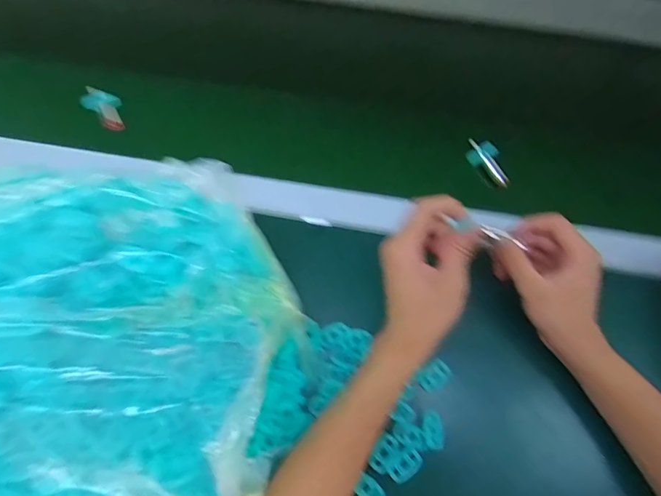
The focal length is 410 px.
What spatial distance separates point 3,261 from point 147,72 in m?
0.505

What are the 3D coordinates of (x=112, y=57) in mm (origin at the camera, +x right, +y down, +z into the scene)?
(-365, -319, 692)

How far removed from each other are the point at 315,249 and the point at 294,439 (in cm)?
19.7

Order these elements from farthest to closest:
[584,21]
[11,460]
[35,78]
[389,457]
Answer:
[584,21] > [35,78] > [389,457] > [11,460]

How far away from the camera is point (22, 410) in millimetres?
298

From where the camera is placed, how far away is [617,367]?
0.365 meters

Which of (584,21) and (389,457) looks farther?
(584,21)

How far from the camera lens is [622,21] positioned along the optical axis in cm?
72.5

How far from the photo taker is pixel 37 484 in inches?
11.49

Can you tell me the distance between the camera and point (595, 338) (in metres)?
0.370

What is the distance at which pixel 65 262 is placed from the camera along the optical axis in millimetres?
330

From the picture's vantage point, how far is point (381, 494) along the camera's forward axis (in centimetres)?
36.9

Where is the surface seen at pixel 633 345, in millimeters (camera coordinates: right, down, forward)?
(325, 104, 440)

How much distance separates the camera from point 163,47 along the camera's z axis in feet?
2.290

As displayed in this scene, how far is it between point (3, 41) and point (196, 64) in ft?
0.924

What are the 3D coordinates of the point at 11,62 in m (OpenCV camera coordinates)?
(-0.493, -0.287, 0.640)

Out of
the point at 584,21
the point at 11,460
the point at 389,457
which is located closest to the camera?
the point at 11,460

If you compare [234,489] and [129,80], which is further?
[129,80]

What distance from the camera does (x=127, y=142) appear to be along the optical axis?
728mm

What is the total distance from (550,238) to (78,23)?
75.9 centimetres

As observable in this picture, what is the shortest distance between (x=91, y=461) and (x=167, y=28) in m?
0.655

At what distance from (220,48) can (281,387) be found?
578mm

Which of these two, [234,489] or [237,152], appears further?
[237,152]
